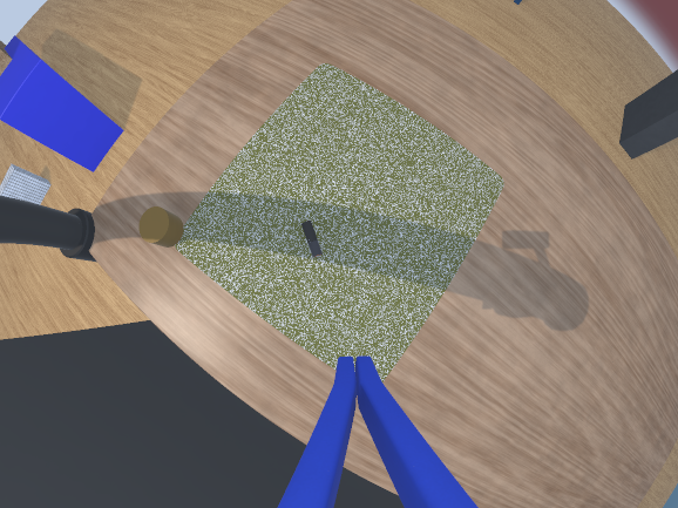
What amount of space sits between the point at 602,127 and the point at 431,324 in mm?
2194

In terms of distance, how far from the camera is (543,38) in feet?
4.993

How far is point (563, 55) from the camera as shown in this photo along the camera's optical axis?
1.513 meters

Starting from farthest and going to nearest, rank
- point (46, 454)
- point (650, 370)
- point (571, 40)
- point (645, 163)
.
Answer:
point (571, 40), point (645, 163), point (650, 370), point (46, 454)

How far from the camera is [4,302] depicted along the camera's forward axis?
1160 millimetres

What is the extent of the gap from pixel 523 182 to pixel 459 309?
0.251 metres

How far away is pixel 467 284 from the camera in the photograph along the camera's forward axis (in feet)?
1.429

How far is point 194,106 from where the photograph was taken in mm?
454

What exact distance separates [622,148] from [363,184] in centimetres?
230.6

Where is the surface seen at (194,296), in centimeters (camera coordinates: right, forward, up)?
(-21.3, 41.8, -6.2)

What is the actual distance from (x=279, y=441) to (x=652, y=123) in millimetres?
2605

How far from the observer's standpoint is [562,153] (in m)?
0.473

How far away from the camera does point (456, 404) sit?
1.357 ft

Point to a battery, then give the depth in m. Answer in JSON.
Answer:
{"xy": [311, 238], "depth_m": 0.420}

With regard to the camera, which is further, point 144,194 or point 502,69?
point 502,69

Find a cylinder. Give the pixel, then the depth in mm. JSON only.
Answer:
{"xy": [161, 227], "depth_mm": 379}

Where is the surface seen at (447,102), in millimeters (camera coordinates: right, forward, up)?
(189, 471, 263)

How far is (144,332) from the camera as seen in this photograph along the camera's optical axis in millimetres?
820
